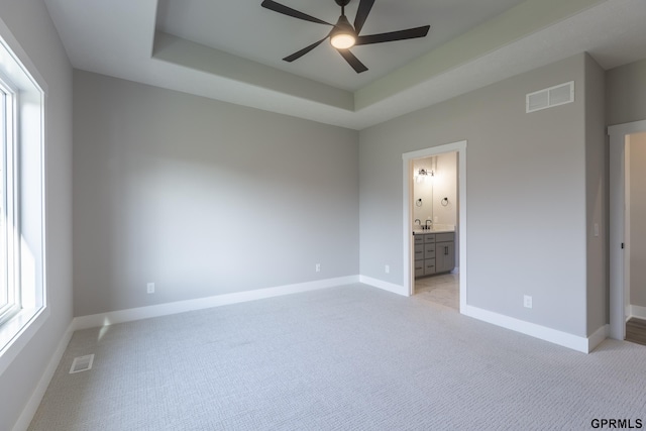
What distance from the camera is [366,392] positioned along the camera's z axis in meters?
2.08

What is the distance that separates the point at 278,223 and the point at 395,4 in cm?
298

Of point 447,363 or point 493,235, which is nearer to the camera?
point 447,363

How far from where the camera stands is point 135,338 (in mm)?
2924

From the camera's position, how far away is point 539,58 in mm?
2762

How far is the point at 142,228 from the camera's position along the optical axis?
347 cm

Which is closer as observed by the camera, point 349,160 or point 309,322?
point 309,322

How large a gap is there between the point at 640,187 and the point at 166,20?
539 centimetres

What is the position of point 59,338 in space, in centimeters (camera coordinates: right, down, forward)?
(-223, 104, 253)

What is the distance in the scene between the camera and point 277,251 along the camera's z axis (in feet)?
14.5

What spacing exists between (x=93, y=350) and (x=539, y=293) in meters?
4.22

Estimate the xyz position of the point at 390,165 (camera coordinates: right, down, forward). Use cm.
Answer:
(105, -79, 469)

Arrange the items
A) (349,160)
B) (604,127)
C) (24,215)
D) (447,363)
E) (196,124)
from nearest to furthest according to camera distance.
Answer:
(24,215), (447,363), (604,127), (196,124), (349,160)

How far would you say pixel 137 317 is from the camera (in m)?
3.43

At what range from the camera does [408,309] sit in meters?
3.81

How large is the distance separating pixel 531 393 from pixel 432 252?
360cm

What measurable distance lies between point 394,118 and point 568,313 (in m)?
3.22

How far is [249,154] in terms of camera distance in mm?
4168

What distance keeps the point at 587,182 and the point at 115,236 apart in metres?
4.74

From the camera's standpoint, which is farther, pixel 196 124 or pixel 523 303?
pixel 196 124

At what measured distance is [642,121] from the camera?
2729 millimetres

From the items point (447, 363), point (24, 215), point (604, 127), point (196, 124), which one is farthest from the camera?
point (196, 124)

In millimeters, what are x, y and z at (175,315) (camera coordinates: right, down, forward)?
(-1765, 1193, 3574)
